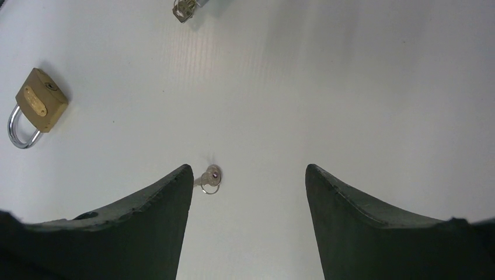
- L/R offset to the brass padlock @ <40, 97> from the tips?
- left by 0.255 meters
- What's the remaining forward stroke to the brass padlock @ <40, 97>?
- about 0.152 meters
